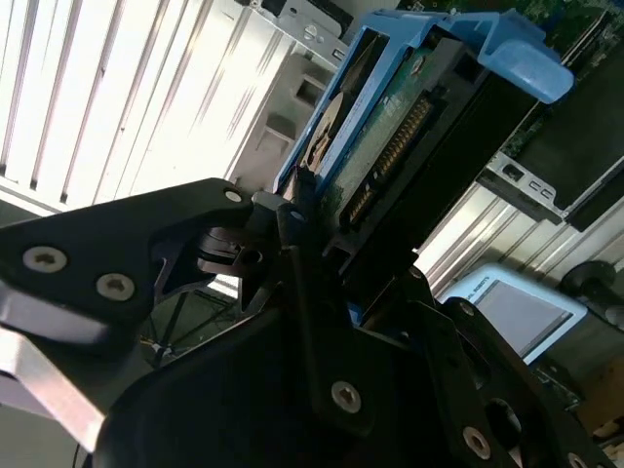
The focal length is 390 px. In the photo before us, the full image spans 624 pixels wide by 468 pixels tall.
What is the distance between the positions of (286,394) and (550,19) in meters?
0.489

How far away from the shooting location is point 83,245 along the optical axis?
7.3cm

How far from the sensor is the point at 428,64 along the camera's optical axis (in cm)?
10.7

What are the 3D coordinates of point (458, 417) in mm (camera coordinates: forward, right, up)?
(72, 28, -35)

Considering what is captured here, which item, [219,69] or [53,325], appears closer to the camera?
[53,325]

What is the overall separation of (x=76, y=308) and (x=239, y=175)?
0.456 m

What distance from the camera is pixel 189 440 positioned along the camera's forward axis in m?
0.054

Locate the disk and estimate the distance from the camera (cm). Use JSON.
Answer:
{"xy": [391, 128], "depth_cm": 11.4}

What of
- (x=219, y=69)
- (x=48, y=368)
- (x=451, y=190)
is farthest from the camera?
(x=219, y=69)

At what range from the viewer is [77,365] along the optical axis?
6.3cm

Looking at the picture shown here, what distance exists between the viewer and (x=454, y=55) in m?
0.096

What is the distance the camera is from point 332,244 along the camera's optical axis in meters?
0.119

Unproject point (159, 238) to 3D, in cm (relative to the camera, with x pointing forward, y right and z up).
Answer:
(8.7, -3.4, -0.1)

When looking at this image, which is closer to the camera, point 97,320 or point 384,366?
point 97,320

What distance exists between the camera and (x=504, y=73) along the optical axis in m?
0.090

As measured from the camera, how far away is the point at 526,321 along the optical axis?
610mm

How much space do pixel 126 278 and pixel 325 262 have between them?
0.151ft

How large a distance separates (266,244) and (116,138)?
455mm
